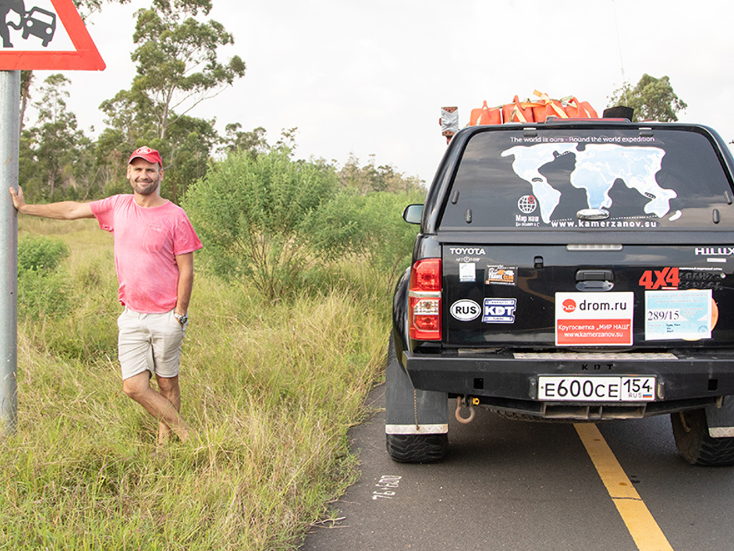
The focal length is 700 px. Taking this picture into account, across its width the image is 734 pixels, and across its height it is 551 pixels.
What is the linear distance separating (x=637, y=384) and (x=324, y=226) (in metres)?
5.16

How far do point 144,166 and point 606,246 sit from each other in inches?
93.2

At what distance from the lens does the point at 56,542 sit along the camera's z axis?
104 inches

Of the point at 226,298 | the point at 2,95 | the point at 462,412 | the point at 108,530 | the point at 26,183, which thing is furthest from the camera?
the point at 26,183

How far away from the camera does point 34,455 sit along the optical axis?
338cm

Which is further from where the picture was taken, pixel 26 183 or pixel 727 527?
pixel 26 183

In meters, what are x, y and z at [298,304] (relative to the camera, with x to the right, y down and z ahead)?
(-0.69, 0.29, 7.23)

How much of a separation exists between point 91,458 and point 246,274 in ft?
15.0

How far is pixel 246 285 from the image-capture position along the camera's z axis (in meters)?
8.18

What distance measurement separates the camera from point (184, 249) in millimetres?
3865

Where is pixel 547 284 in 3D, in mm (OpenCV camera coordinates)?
(815, 39, 3143)

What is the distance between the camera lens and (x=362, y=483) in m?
3.73

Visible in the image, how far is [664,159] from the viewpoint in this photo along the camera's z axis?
11.2 ft

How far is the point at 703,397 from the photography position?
10.5 feet

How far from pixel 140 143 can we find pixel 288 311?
31.1 meters

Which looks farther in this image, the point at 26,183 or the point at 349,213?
the point at 26,183

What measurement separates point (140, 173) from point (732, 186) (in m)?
2.99

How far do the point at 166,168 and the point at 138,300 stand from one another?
106ft

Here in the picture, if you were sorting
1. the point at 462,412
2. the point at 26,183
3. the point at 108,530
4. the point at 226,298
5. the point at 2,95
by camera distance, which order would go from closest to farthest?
the point at 108,530 → the point at 2,95 → the point at 462,412 → the point at 226,298 → the point at 26,183

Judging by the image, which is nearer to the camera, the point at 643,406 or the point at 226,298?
the point at 643,406

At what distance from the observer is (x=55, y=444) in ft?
11.6

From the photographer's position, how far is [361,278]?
29.7ft

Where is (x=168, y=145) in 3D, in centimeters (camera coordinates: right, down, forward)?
(-964, -635, 3452)
